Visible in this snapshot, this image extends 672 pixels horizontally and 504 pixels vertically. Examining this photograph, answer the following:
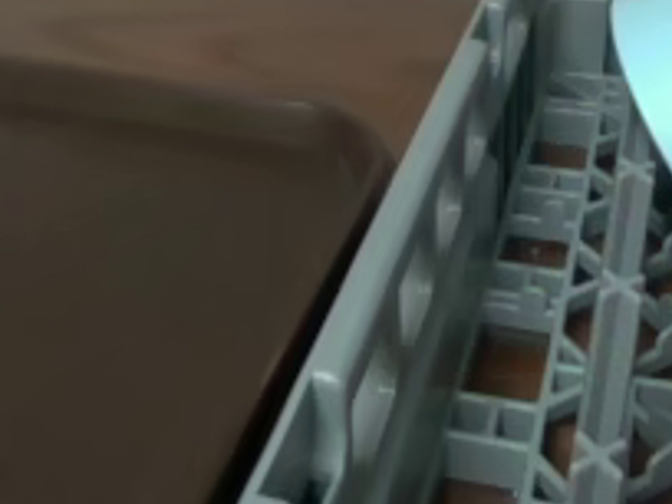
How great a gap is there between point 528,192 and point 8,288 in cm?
19.7

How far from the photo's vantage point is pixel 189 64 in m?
0.54

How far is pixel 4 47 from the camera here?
560 millimetres

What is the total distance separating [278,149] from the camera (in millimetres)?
475

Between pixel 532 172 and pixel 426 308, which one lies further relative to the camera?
pixel 532 172

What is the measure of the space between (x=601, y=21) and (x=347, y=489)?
1.031ft

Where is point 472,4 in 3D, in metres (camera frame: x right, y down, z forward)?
(0.079, -0.142, 0.598)

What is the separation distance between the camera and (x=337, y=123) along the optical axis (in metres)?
0.48

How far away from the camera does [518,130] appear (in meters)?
0.42

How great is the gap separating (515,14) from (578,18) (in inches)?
3.35

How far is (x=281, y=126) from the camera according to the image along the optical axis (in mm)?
482

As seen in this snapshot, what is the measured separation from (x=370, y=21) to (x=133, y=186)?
192mm

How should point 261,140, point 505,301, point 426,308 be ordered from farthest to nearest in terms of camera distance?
point 261,140, point 505,301, point 426,308

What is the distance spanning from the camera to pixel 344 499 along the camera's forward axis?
0.741 feet

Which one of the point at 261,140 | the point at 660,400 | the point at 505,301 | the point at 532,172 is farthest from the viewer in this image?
the point at 261,140

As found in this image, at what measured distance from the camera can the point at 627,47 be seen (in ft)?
1.05

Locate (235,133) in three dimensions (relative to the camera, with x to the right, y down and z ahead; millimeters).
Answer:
(-44, -54, 486)

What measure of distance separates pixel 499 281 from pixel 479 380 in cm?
4.5

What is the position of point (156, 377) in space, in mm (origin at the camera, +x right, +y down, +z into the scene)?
(-57, 40, 360)

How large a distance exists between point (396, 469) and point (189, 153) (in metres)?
0.24

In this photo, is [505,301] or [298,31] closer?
[505,301]

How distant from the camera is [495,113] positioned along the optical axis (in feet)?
1.19

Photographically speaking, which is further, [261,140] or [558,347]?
[261,140]
